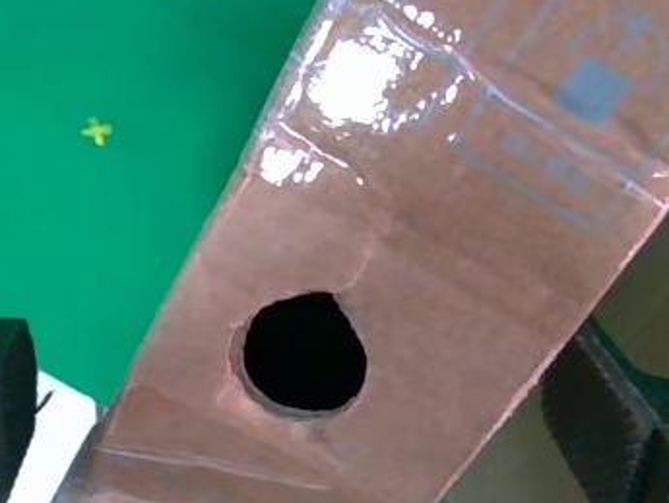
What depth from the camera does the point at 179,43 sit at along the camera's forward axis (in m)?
0.342

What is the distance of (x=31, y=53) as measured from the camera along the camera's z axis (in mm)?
347

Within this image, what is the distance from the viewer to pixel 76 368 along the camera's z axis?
1.323ft

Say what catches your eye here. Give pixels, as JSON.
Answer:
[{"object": "box", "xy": [495, 152]}]

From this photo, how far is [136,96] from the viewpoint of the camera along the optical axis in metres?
0.351

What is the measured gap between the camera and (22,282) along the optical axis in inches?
15.29
